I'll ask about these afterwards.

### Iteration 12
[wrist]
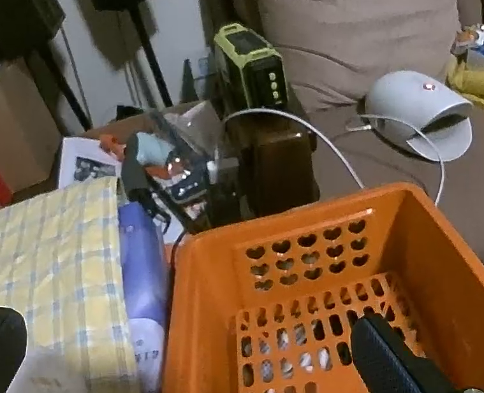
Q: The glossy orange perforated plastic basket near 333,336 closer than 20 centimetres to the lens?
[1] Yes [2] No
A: [2]

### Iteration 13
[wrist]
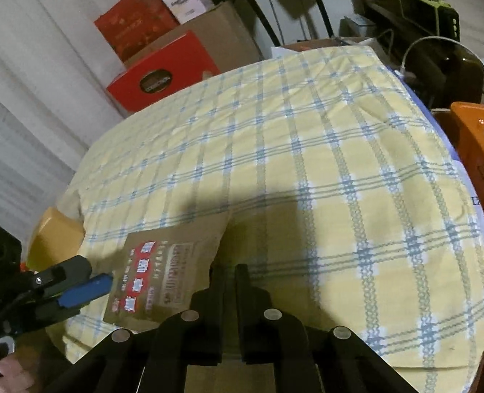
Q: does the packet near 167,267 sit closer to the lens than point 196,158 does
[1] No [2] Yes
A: [2]
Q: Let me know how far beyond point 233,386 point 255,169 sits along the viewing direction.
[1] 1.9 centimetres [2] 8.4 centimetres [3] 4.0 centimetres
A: [2]
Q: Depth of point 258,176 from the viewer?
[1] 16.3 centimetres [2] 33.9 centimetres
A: [1]
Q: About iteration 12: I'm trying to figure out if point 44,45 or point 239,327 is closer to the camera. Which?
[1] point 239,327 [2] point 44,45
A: [1]
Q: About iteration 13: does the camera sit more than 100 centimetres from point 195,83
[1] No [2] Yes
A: [1]

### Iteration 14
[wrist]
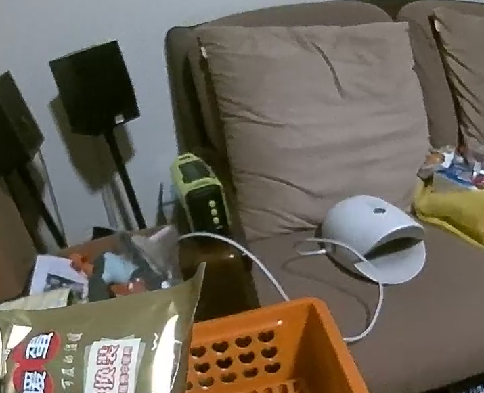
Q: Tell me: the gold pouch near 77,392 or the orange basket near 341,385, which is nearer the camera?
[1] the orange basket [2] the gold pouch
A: [2]
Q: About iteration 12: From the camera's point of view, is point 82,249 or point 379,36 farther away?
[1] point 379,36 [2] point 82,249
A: [1]
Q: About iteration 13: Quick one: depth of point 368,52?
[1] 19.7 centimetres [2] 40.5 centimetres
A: [1]
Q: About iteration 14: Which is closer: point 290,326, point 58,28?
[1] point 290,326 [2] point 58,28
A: [1]
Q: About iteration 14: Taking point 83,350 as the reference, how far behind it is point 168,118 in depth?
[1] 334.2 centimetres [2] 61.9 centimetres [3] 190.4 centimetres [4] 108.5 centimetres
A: [4]
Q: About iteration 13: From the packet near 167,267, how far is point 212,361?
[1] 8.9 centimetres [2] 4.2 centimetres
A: [1]
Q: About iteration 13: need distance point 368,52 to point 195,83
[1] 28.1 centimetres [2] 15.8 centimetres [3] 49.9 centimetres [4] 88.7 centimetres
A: [3]
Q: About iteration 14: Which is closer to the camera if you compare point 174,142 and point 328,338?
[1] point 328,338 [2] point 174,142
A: [1]
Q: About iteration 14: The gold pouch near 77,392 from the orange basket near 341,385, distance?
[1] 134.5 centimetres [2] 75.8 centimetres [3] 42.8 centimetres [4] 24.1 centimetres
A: [4]
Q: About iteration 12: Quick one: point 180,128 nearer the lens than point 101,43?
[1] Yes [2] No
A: [1]
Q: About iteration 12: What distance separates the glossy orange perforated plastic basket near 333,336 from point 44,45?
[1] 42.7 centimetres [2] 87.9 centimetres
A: [2]
